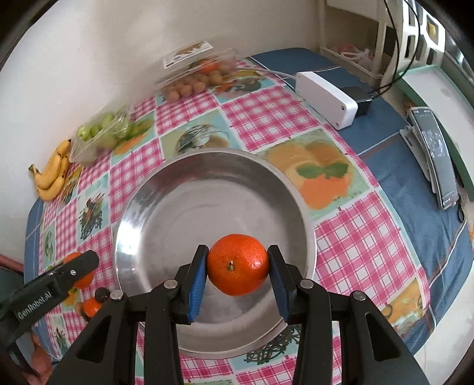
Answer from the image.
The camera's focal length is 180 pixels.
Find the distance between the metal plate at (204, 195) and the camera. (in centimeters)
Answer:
22.9
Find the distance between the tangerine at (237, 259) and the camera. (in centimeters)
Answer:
10.0
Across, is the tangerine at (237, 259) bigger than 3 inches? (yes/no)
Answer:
No
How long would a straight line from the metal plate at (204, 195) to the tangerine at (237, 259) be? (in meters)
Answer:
0.141
